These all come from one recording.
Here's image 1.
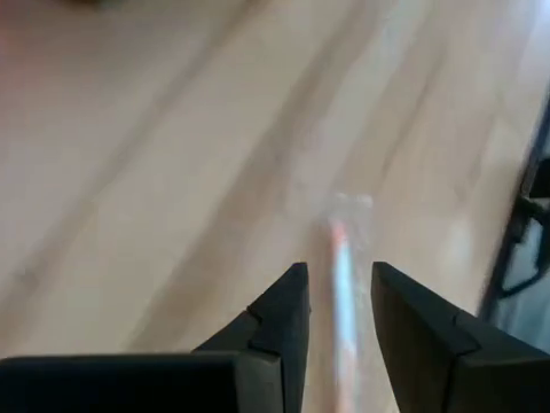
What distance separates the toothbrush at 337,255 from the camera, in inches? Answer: 7.6
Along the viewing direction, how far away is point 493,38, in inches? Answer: 10.8
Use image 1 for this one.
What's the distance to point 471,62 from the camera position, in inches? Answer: 10.3
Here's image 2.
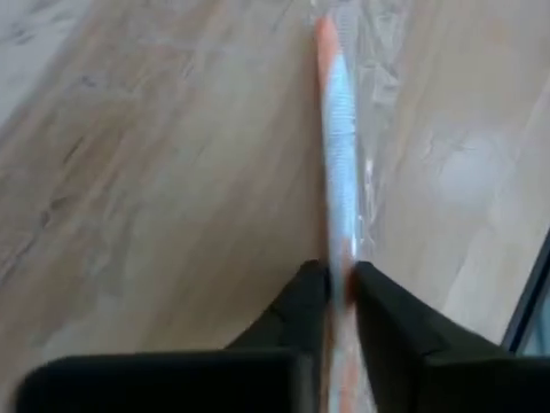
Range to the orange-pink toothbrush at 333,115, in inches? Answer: 3.7
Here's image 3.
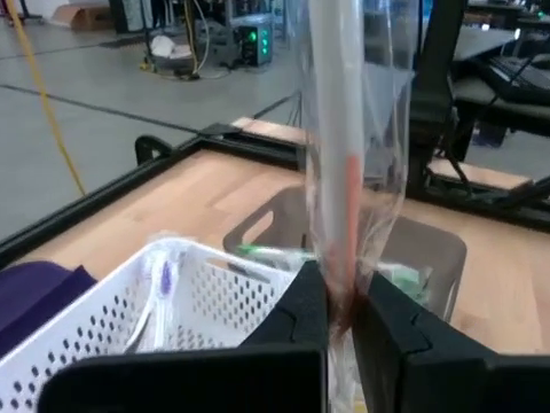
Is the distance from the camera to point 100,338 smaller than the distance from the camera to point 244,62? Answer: yes
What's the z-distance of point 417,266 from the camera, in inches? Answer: 14.6
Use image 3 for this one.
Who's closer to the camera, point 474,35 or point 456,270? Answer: point 456,270
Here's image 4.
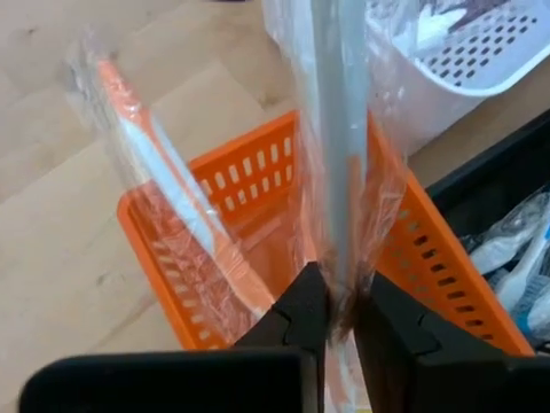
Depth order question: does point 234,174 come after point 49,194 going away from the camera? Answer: no
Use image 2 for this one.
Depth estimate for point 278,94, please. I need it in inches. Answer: 3.4
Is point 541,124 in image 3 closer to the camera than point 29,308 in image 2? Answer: no
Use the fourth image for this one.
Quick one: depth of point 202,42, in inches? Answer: 9.2
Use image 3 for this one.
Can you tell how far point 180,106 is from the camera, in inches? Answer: 137.3
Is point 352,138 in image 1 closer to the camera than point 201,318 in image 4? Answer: no
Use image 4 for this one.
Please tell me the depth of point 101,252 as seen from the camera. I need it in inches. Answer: 7.9
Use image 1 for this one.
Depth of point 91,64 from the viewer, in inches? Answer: 6.3
